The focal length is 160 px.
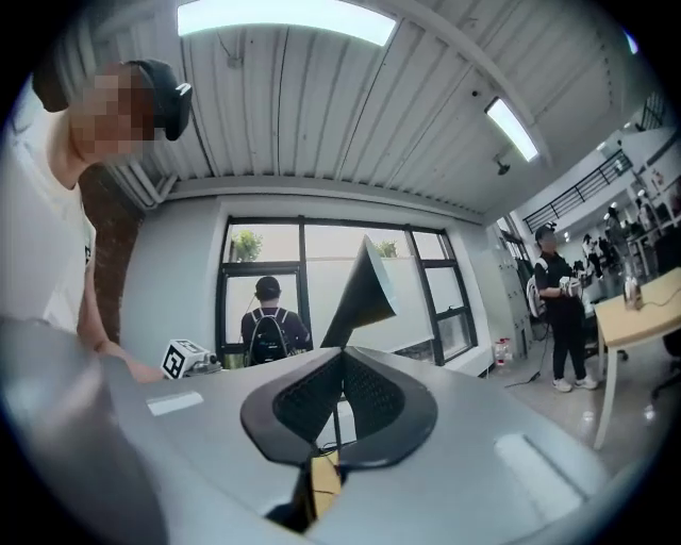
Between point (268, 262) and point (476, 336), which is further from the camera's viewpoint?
point (476, 336)

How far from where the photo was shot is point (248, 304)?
153.6 cm

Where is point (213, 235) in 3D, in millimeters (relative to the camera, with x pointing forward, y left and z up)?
(1360, 1330, 361)

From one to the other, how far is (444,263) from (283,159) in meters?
2.752

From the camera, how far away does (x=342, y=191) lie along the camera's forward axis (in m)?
1.837

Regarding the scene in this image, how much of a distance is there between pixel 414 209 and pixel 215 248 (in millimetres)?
2693

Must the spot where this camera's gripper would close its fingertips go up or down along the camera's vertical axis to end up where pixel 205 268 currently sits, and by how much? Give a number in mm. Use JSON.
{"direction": "up", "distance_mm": 75}

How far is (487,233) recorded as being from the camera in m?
2.863

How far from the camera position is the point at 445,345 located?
2.082m

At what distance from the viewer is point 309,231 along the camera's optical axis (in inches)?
80.60

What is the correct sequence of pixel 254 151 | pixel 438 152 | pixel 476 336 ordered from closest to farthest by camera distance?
1. pixel 254 151
2. pixel 438 152
3. pixel 476 336

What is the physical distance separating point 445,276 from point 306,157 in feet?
8.626

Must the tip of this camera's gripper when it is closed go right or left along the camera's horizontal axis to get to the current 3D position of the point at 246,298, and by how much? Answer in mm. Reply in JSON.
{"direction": "left", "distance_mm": 1028}

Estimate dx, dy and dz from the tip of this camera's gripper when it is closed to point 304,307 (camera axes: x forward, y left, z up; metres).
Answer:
(1.517, 0.394, -0.323)

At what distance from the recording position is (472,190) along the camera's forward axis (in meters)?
2.116

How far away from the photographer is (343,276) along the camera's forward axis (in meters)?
1.955

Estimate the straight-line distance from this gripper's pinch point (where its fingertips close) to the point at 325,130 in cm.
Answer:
179.8

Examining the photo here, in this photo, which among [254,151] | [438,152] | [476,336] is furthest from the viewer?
[476,336]

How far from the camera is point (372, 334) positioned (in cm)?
180.4

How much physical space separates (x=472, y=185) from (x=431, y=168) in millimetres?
1002

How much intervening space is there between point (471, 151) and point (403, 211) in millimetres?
1255

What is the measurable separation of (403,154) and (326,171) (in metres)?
0.940

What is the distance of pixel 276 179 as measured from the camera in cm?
164.0

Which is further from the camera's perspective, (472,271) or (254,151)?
(472,271)

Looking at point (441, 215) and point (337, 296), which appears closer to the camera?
point (337, 296)

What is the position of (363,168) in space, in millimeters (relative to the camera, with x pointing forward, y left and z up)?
(1737, -241, 1235)

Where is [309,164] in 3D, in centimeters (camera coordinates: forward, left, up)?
(160.4, 38.8, 120.9)
